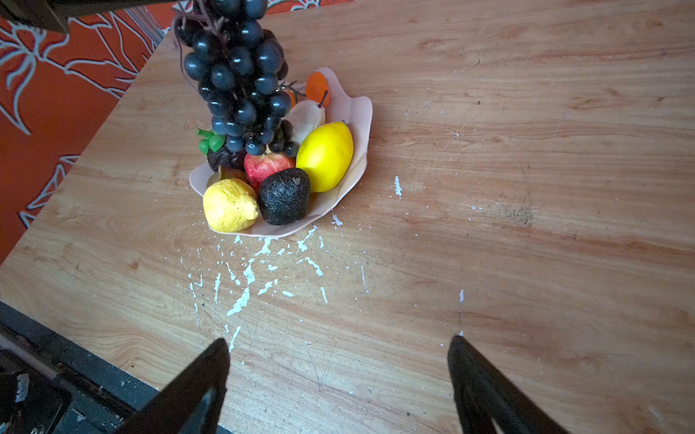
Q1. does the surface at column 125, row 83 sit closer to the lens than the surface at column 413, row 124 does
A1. no

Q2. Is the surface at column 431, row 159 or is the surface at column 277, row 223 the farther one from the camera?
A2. the surface at column 431, row 159

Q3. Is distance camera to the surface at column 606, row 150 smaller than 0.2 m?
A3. no

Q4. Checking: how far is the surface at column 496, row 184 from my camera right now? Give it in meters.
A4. 0.287 m

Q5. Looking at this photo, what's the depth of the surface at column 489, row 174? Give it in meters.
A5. 0.294 m

